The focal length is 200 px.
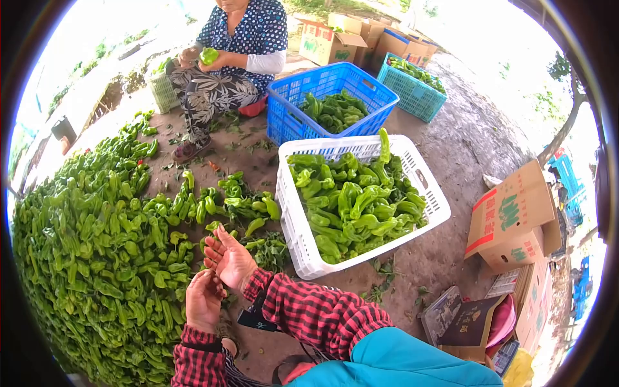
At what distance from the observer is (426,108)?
4.247ft

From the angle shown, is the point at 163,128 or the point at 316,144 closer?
the point at 316,144

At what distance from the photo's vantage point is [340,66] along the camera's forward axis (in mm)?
999

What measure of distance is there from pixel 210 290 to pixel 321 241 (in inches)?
13.72

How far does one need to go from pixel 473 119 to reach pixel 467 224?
68.13 inches

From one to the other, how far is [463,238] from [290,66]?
6.168ft

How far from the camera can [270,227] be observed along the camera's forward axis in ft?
2.668

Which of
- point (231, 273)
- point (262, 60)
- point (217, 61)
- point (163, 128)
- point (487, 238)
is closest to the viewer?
point (231, 273)

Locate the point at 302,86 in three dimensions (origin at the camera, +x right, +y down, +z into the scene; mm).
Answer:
(-34, -565, 927)

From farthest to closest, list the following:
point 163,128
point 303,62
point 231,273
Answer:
point 303,62 → point 163,128 → point 231,273

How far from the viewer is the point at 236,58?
21.86 inches

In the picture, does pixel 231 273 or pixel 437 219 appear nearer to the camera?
pixel 231 273

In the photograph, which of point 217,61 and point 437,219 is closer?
point 217,61

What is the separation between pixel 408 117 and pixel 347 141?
1.075 meters

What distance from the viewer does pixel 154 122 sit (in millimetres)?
984

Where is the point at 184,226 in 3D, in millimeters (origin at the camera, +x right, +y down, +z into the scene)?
(-566, 143, 766)

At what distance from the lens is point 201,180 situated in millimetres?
866

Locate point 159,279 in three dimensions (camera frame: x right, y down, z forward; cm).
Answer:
(-58.5, 32.9, 55.6)

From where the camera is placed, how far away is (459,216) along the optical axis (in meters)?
1.003

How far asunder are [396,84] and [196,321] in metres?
1.713

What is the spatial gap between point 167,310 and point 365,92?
4.978ft

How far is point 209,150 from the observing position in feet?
3.039

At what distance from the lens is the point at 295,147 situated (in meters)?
0.642
